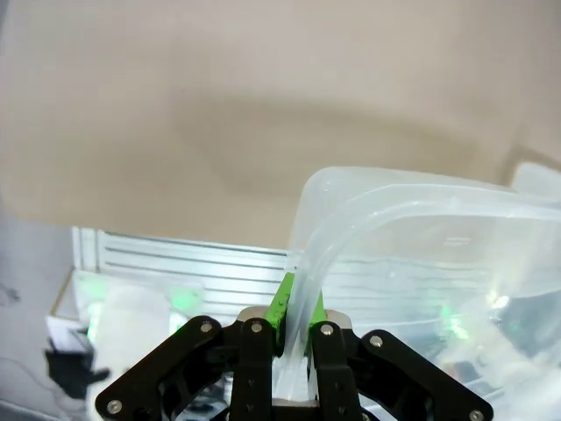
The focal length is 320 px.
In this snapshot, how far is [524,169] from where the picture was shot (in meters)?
0.397

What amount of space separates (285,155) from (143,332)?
357 mm

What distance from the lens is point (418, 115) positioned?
32.1 centimetres

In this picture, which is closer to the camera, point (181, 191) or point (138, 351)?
point (181, 191)

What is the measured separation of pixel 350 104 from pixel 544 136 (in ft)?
1.212

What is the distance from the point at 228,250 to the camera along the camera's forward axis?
1.710ft

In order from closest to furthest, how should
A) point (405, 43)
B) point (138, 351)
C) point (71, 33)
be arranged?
point (71, 33) → point (405, 43) → point (138, 351)

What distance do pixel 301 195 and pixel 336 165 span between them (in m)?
0.048

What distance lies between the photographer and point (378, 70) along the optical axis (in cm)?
28.9

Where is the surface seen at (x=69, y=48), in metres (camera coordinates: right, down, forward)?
(-0.195, -0.154, 0.218)

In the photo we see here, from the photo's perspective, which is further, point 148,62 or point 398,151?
point 398,151

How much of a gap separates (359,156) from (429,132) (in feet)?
0.310

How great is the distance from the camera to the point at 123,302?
1.575 feet

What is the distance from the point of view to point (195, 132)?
0.285m

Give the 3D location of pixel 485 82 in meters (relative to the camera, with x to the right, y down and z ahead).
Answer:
(0.256, -0.165, 0.315)

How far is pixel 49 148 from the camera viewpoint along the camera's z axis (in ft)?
0.839

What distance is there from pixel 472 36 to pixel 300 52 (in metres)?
0.219

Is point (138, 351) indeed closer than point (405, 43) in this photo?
No

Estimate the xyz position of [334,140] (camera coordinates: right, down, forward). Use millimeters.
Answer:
(55, -76, 316)

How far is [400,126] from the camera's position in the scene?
32.3cm

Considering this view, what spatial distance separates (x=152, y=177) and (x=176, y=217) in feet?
0.163

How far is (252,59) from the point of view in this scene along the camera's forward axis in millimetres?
264

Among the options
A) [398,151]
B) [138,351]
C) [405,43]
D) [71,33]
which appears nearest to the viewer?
[71,33]
